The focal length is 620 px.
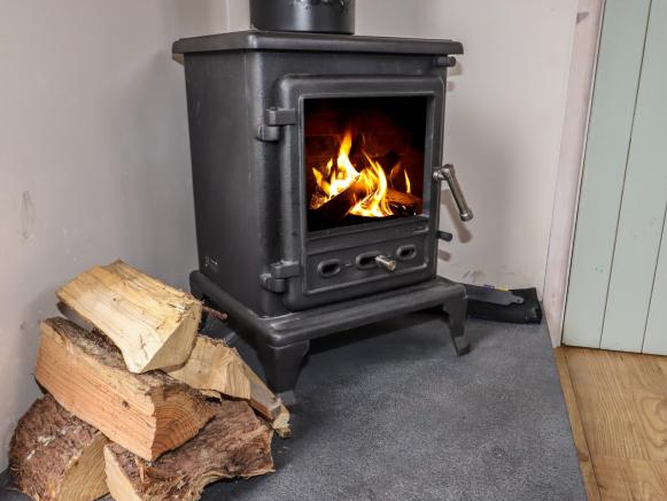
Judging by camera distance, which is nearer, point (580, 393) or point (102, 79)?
point (102, 79)

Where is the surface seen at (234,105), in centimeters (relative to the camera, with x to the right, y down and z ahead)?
(-21, -31, 135)

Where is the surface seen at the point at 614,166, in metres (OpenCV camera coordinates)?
(0.85, -0.25, 1.88)

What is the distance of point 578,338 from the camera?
2083 mm

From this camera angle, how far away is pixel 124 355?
3.53 feet

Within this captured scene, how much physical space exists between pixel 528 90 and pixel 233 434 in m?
1.33

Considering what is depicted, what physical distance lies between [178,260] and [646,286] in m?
1.46

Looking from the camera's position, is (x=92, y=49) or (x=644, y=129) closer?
(x=92, y=49)

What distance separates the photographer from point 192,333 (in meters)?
1.12

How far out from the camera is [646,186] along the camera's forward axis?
6.18 feet

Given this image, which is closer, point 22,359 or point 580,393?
point 22,359

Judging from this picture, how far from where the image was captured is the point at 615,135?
1855mm

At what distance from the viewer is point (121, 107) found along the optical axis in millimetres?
1470

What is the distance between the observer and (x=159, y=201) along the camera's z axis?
1653 mm

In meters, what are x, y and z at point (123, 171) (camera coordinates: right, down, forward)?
(-0.50, -0.19, 1.50)

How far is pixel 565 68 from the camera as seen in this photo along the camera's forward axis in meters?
1.82

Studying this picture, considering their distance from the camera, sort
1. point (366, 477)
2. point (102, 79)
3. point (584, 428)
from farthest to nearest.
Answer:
point (584, 428), point (102, 79), point (366, 477)

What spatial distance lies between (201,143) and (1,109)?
49 cm

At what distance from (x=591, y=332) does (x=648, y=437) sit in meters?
0.49

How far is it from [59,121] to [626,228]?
63.6 inches

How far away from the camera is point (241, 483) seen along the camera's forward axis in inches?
45.7

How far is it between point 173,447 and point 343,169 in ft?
2.42

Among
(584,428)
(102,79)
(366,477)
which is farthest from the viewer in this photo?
(584,428)
